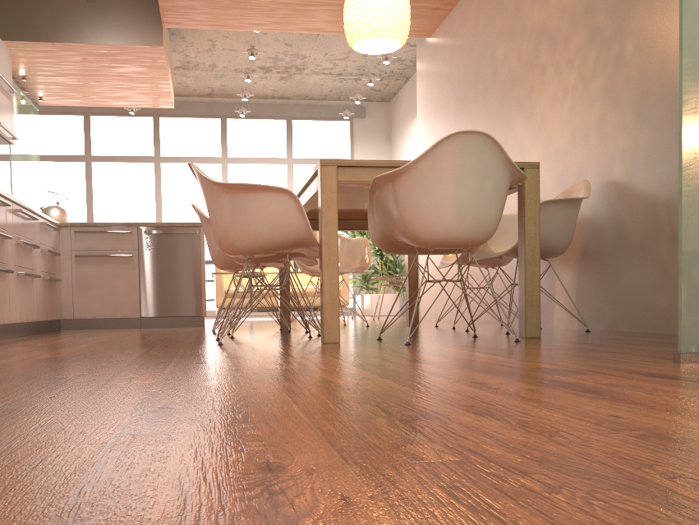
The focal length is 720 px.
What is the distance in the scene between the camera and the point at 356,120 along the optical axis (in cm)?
1187

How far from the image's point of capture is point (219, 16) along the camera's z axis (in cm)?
677

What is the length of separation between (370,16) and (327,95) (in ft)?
23.5

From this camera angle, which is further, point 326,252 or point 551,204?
point 551,204

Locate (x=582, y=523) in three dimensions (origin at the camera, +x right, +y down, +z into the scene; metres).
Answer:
(0.18, 0.20, 0.55)

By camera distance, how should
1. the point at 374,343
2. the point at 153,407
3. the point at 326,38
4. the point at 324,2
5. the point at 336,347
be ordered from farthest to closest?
the point at 326,38
the point at 324,2
the point at 374,343
the point at 336,347
the point at 153,407

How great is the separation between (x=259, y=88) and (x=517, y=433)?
10591 mm

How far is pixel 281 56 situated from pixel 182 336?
6.24 metres

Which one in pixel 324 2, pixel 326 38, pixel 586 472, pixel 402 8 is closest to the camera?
pixel 586 472

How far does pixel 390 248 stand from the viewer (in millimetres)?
3484

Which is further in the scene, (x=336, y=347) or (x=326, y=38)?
(x=326, y=38)

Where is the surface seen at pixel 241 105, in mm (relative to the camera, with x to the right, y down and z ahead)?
(-1668, -2409, 11476)

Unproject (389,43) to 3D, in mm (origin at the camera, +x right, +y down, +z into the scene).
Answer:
(255, -1389, 4829)

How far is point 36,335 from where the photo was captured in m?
4.83

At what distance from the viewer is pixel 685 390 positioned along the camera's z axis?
1356mm

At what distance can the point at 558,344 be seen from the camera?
2847 millimetres

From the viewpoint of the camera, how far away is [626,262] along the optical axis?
3977 mm

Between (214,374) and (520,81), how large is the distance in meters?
4.16

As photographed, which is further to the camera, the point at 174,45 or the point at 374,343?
the point at 174,45

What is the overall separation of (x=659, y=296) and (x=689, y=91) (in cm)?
193

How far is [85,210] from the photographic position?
11.0 meters

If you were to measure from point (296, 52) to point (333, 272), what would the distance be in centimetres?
690

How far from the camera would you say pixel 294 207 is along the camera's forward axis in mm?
3296
